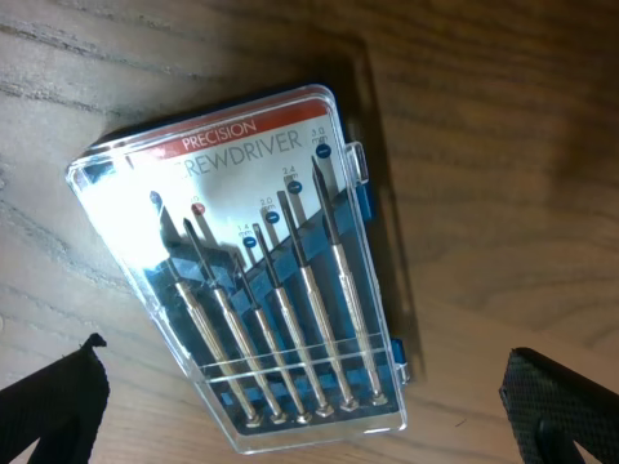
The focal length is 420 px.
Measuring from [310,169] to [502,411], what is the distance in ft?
0.469

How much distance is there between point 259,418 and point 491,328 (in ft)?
0.318

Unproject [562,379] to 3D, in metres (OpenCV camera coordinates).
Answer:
(0.048, 0.028, 0.079)

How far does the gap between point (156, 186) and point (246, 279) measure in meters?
0.039

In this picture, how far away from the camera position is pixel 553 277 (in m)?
0.143

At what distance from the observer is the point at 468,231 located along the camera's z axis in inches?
5.22

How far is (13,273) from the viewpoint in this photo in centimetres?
14.0

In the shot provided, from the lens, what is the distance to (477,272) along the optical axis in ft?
0.464

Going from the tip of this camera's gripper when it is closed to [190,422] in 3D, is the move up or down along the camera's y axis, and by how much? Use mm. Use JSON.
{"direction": "down", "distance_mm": 50}

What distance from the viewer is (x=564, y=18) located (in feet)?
0.332

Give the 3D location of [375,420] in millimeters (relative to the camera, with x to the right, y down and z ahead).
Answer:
(27, 76, 169)

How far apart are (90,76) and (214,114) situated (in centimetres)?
3.3

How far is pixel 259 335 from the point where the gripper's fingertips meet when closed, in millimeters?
52

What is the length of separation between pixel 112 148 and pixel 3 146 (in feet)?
0.113

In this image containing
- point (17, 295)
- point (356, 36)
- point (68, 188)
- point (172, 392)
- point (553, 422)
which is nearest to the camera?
point (553, 422)

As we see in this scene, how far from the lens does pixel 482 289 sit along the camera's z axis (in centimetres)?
14.5

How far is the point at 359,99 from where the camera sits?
0.363 ft

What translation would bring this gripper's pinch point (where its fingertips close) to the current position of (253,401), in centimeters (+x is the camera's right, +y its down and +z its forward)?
(-2.0, 3.2, 6.8)

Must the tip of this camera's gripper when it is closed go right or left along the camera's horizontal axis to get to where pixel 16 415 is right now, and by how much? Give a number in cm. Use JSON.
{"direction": "left", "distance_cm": 4.4}

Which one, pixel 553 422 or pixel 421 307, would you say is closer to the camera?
pixel 553 422

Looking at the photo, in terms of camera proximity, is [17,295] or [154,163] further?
[17,295]

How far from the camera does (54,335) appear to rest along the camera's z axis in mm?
156

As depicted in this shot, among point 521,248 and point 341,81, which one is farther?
point 521,248

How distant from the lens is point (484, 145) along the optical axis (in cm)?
11.8

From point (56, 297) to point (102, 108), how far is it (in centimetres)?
7.4

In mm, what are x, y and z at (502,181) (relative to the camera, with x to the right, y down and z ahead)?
(57, -15, 124)

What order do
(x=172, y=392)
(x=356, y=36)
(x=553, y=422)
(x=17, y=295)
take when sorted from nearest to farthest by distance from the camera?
(x=553, y=422) → (x=356, y=36) → (x=17, y=295) → (x=172, y=392)
